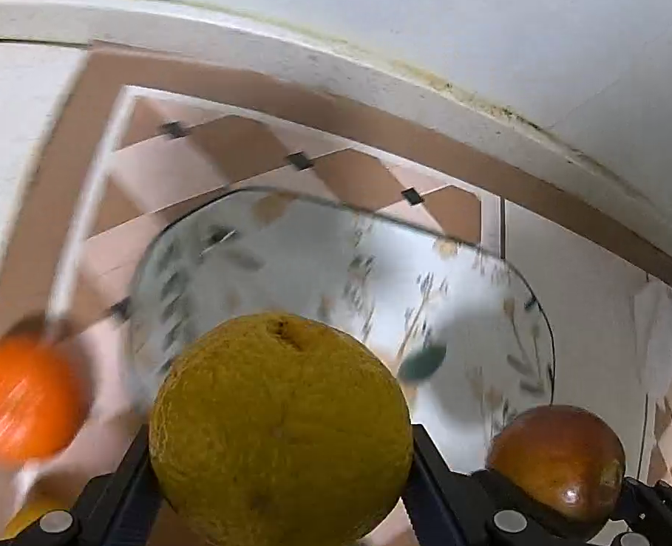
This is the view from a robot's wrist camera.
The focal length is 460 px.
Which is closer: the surface at (296,215), the surface at (505,360)? -> surface at (296,215)
Of the two, the surface at (535,151) and the surface at (460,346), which is closest to the camera? -> surface at (460,346)
Which is more close to camera, the surface at (202,403) or the surface at (580,234)? -> surface at (202,403)
What depth would a depth sensor at the camera report for the surface at (133,365) (cm)? Number only. -> 19.5
